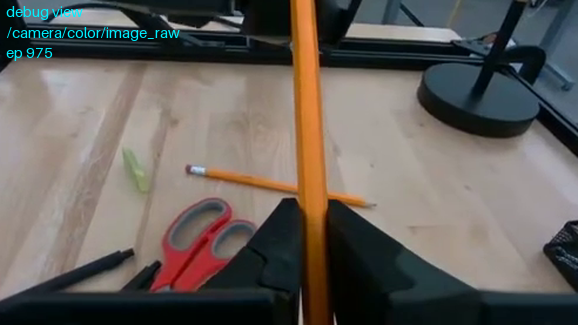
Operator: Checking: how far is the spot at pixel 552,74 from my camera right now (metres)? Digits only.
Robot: 2.540
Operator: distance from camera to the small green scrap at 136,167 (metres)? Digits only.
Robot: 0.346
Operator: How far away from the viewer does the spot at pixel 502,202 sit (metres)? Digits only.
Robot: 0.396
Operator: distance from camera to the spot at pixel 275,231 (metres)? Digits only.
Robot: 0.082
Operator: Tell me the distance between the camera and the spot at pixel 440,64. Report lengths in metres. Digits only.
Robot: 0.562
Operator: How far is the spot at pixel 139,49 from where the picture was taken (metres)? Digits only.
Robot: 0.527
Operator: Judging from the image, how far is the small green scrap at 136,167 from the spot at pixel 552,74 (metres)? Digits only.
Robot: 2.945
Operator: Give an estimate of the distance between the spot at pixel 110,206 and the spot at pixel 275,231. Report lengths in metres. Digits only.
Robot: 0.296
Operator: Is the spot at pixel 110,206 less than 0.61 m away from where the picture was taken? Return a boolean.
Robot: true
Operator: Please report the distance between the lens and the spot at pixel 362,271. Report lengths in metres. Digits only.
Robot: 0.070
